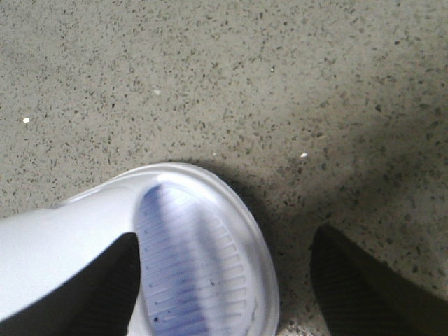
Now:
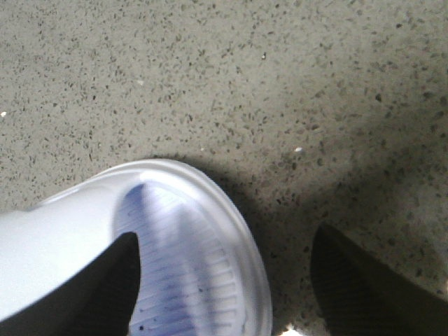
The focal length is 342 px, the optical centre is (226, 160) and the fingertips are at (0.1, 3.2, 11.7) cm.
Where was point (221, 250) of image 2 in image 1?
[232, 246]
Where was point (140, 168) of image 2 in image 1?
[157, 170]
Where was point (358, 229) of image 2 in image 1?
[359, 229]
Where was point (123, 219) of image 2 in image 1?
[141, 217]
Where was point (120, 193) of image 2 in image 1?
[140, 193]
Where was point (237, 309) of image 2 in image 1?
[247, 300]
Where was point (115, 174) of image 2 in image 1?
[134, 176]
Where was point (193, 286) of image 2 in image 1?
[205, 280]
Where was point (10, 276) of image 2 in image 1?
[39, 267]
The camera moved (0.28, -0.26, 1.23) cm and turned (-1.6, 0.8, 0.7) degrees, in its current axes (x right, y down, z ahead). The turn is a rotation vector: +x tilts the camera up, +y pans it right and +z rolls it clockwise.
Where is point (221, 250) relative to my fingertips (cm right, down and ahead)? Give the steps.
In image 1: (232, 246)
Lens distortion: small
With the camera's turn undone = (232, 246) rotated by (1.6, -0.8, -0.7) degrees = (228, 236)
Shift in y = 236 - 250 = -14 px
Pixels from centre = 236 - 160 = 76 px
Depth = (focal length · move down - pixels from centre · move ahead) / shift = (342 · (-0.26) - 76 · 1.23) / (-14) = (-88.92 - 93.48) / (-14) = -182.4 / (-14) = 13.0 cm
Right of the camera = (x - centre x) · depth / focal length = (221 - 226) · 13.0 / 342 = -0.2 cm
Down from the camera = (y - centre y) · depth / focal length = (250 - 160) · 13.0 / 342 = 3.4 cm
From the fingertips = (right, down, depth) - fingertips = (-0.2, 3.4, 13.0) - (0.1, 3.2, 11.7) = (-0.3, 0.2, 1.3) cm
Between the fingers? maybe
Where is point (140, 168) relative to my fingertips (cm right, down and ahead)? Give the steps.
In image 1: (157, 170)
Lens distortion: small
With the camera's turn undone = (157, 170) rotated by (1.6, -0.8, -0.7) degrees = (152, 161)
Shift in x = 152 - 140 = 12 px
Pixels from centre = 152 - 226 = -74 px
Depth = (focal length · move right - pixels from centre · move ahead) / shift = (342 · 0.28 - (-74) · 1.23) / 12 = (95.76 - (-91.02)) / 12 = 186.78 / 12 = 15.6 cm
Right of the camera = (x - centre x) · depth / focal length = (140 - 226) · 15.6 / 342 = -3.9 cm
Down from the camera = (y - centre y) · depth / focal length = (168 - 160) · 15.6 / 342 = 0.4 cm
From the fingertips = (right, down, depth) - fingertips = (-3.9, 0.4, 15.6) - (0.1, 3.2, 11.7) = (-4.0, -2.8, 3.9) cm
Between the fingers? no
